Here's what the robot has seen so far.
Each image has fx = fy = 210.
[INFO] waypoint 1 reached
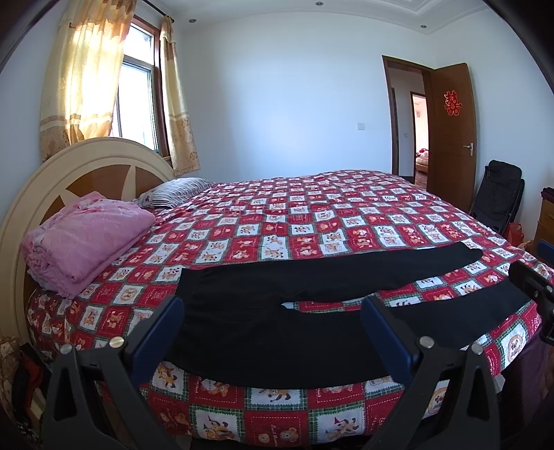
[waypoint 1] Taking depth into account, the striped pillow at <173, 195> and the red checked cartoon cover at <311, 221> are 0.91 metres apart.
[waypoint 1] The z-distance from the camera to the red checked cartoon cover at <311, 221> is 0.78 metres.
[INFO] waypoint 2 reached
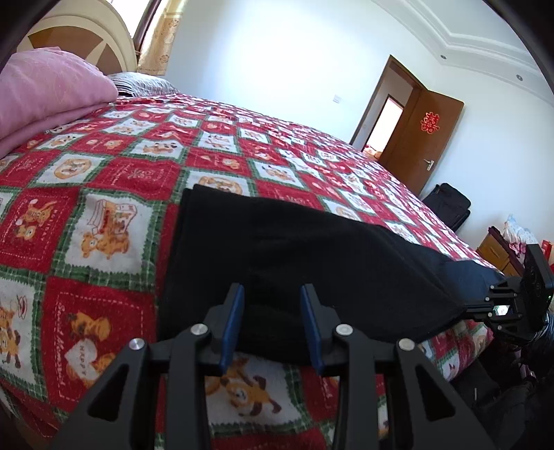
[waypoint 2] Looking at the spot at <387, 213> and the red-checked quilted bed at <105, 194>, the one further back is the spot at <387, 213>.
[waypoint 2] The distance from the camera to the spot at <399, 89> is 3.18 metres.
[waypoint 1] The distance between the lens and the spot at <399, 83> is 2.83 metres.
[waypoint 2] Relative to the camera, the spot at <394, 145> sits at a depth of 2.57 metres.
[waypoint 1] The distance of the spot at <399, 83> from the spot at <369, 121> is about 2.32 metres.
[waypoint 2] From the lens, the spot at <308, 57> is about 1.69 metres away.
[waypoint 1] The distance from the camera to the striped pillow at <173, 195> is 1.23 metres.
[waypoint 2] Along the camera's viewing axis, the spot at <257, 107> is 2.01 metres out.
